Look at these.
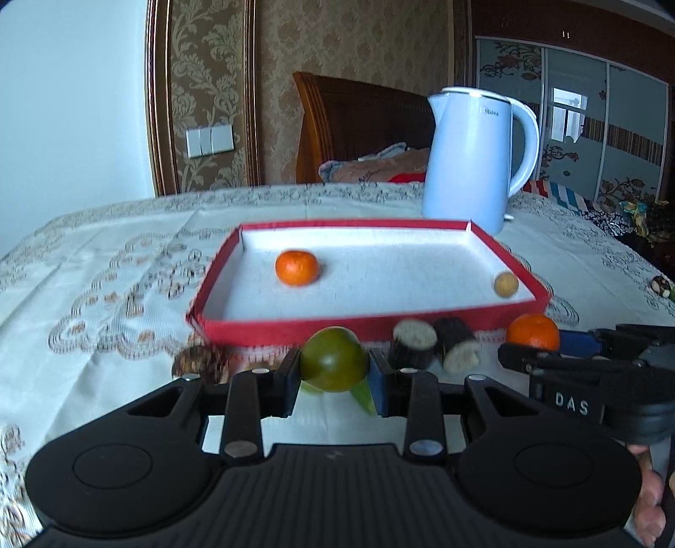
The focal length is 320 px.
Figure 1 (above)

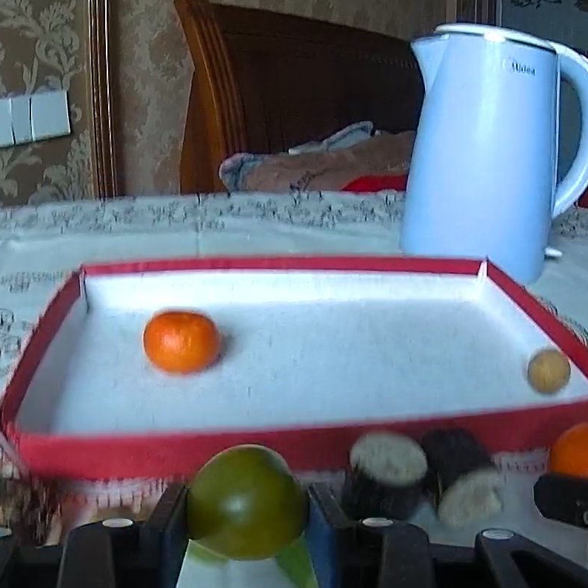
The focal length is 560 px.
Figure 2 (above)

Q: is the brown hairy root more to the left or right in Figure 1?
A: left
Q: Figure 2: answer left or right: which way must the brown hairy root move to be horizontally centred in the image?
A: right
